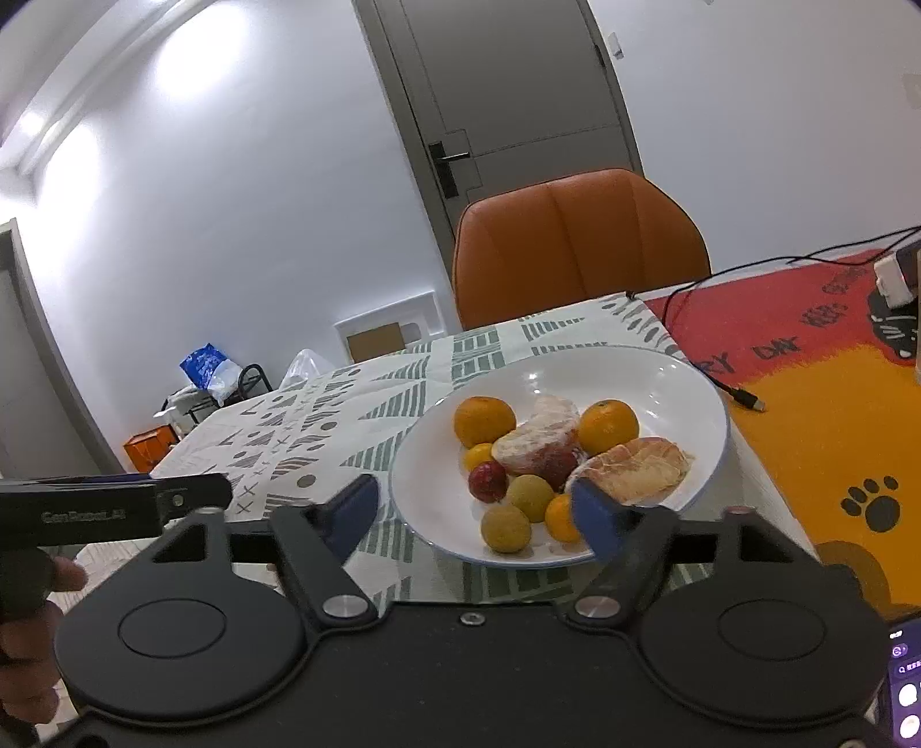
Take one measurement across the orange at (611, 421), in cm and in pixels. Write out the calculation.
Physical size ≈ 3.7 cm
Edge pixels: (578, 436), (634, 412)
Size in pixels = √((634 − 578)² + (436 − 412)²) = 61 px
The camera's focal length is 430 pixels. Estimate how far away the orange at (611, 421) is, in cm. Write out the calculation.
Depth = focal length × physical size / size in pixels = 430 × 3.7 / 61 = 26.1 cm
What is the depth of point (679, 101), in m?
0.979
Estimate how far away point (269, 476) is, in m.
0.357
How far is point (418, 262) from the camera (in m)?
1.693
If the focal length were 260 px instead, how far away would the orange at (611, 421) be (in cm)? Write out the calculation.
Depth = focal length × physical size / size in pixels = 260 × 3.7 / 61 = 15.8 cm
